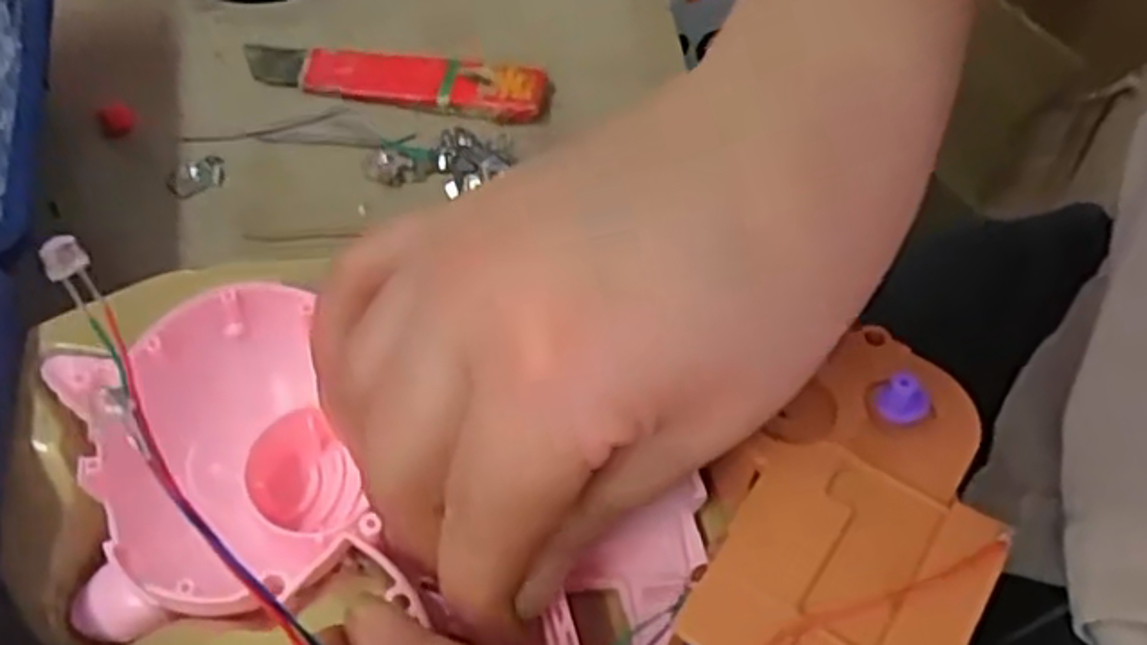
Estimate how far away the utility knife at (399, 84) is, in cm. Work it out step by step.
Edges: (248, 67), (552, 97)
Real size across the view ≈ 10.5 cm
Size in the image = √((552 - 248)² + (97 - 67)²) = 305 px
Focal length ≈ 1020 px
Depth = focal length · real size / size in the image = 1020 · 10.5 / 305 = 35.1 cm
